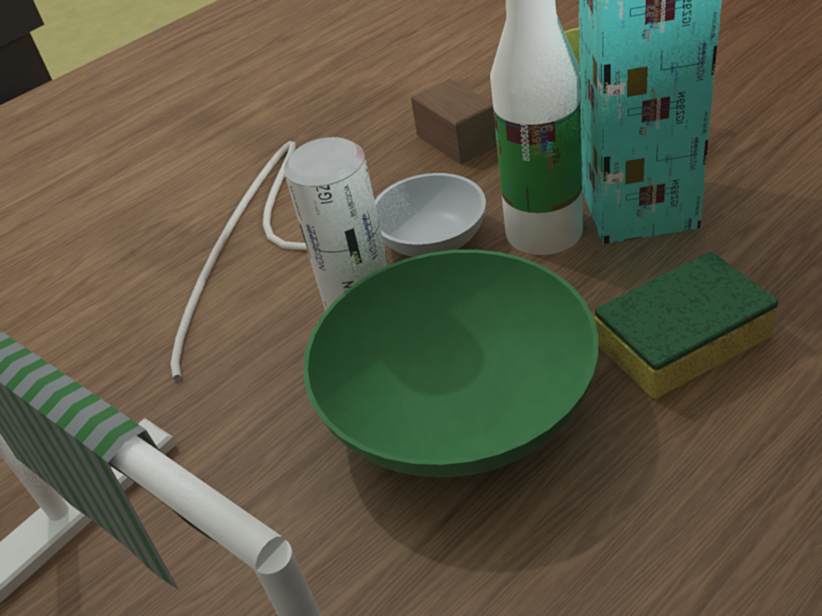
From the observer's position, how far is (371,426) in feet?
1.820

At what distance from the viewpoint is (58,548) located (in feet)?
1.743

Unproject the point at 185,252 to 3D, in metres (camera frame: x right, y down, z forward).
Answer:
(-0.191, -0.047, 0.739)

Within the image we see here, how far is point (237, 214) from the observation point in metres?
0.759

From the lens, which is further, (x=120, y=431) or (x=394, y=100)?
(x=394, y=100)

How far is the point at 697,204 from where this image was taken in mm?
646

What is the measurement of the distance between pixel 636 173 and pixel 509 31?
0.459 ft

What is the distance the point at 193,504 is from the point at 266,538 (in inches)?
1.20

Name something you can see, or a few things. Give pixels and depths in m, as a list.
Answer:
- sponge (685, 323): 0.549 m

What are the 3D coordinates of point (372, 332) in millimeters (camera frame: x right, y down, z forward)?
(-26, 17, 602)

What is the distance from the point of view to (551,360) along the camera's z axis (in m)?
0.568

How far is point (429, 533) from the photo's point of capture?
504 millimetres

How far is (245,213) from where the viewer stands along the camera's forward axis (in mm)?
767

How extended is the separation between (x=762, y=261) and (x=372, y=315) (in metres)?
0.281

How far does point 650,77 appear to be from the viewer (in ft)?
1.881

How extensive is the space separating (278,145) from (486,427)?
0.412m

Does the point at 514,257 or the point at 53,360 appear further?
the point at 53,360

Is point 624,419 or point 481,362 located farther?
point 481,362
